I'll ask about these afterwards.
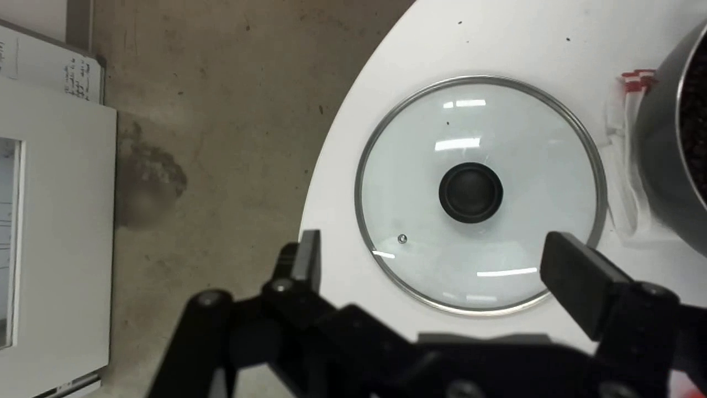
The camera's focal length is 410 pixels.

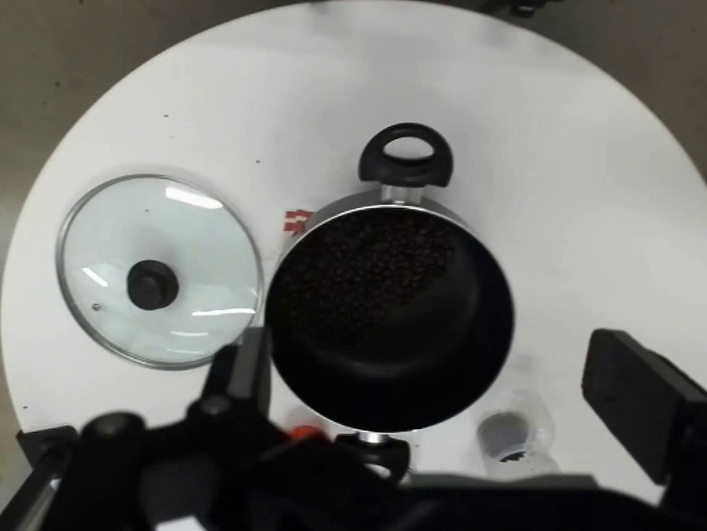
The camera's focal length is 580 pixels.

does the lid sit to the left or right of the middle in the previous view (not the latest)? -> Right
